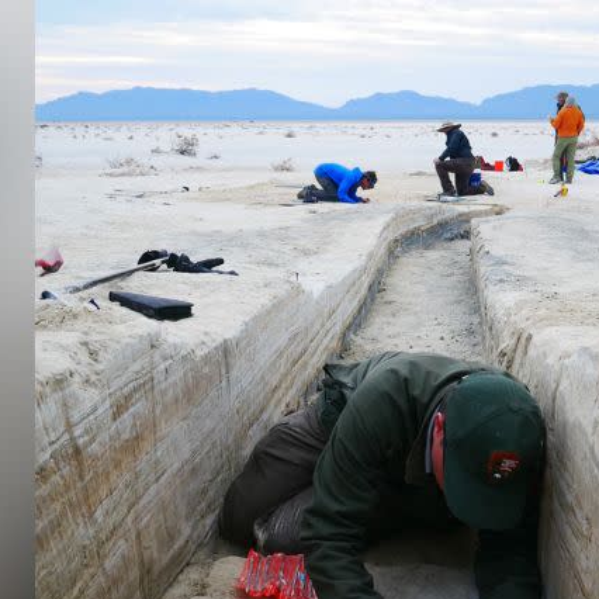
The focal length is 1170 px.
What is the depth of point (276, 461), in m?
2.375
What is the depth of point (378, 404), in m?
1.990
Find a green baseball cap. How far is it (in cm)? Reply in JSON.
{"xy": [491, 450], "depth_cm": 185.0}
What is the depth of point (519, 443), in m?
1.861
